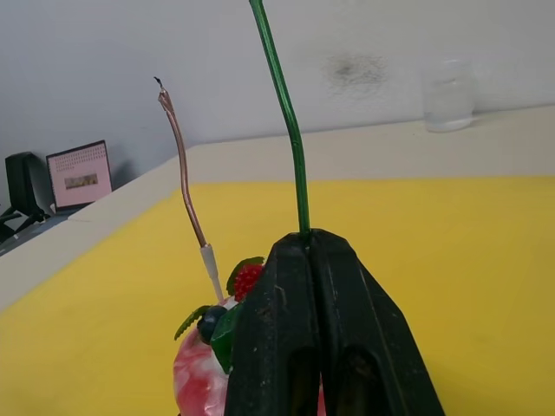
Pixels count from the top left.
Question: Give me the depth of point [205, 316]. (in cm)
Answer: I'd say 13.4 cm.

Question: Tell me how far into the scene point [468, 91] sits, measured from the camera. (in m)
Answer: Around 0.501 m.

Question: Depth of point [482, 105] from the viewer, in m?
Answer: It's about 0.540 m away.

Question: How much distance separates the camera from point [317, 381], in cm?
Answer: Looks like 6.2 cm.

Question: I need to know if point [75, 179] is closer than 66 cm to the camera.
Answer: nope

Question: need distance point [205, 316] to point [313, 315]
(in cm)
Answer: The distance is about 8.3 cm.

